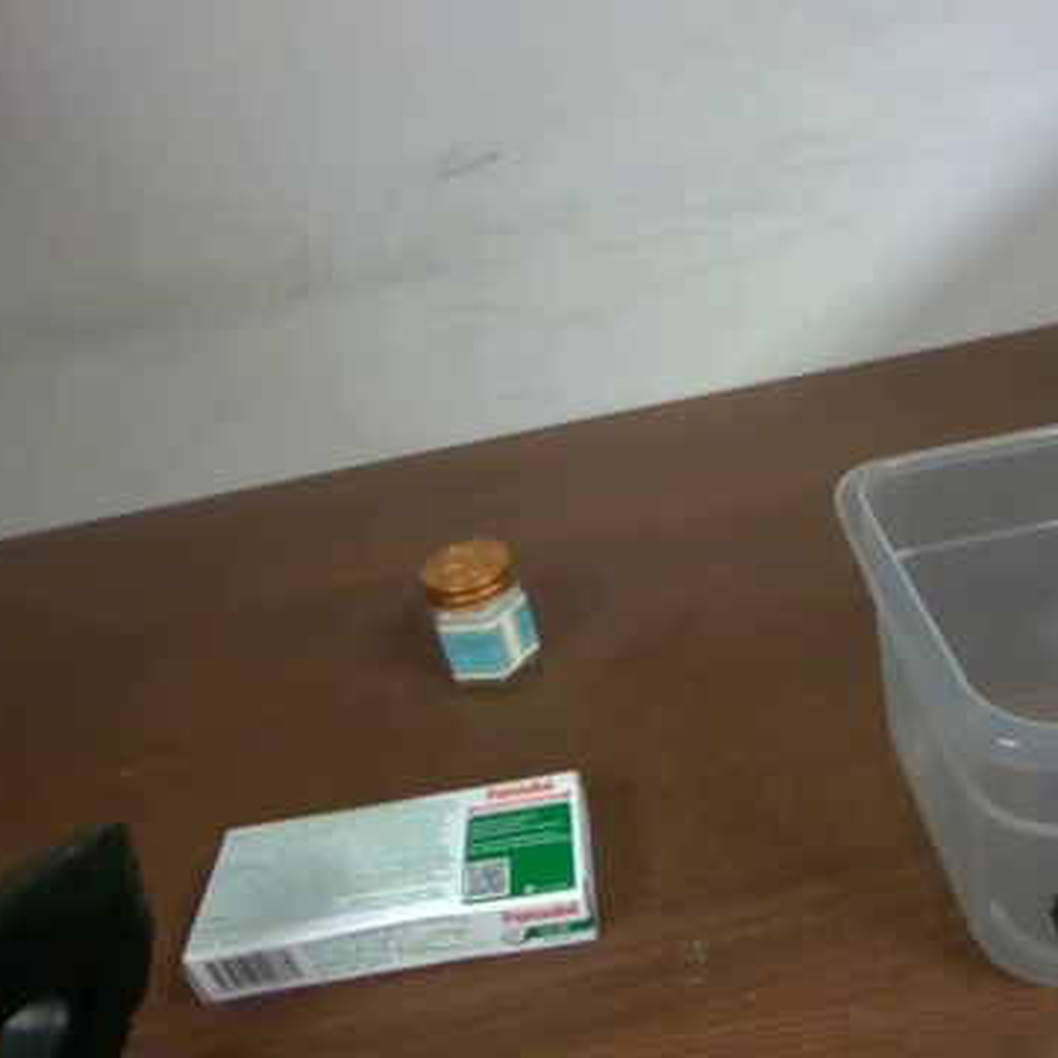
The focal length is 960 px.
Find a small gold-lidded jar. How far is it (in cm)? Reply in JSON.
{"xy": [474, 589], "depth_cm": 38.7}
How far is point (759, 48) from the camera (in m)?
0.538
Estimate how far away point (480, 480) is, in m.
0.586
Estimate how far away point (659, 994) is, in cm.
27.2
